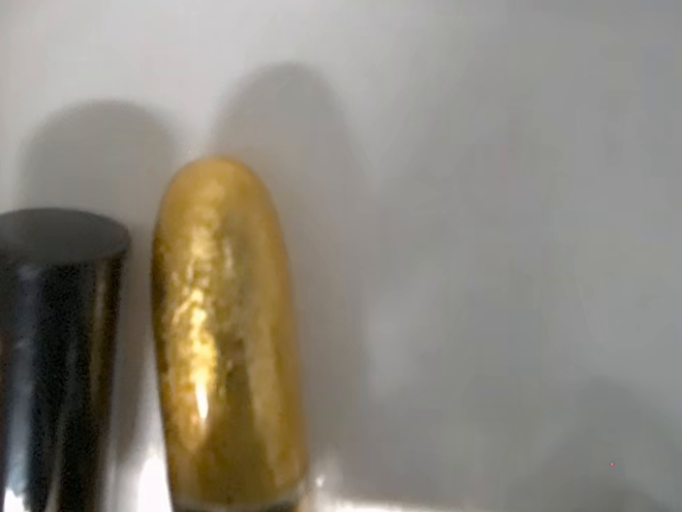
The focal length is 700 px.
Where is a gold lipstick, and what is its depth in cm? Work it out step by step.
Pixel: (225, 341)
Endpoints: (166, 452), (306, 437)
Size in the image = sqrt((306 - 166)^2 + (452 - 437)^2) = 141 px
Actual size ≈ 1.8 cm
Distance from the camera = focal length * actual size / size in the image = 700 * 1.8 / 141 = 8.9 cm
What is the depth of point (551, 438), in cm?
9.5
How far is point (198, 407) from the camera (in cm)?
8.7
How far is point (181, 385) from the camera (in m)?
0.09
